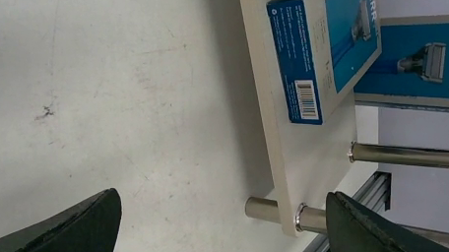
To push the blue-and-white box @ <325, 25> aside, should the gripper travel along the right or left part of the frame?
Right.
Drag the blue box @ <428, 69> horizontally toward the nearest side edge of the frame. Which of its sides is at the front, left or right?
Right.
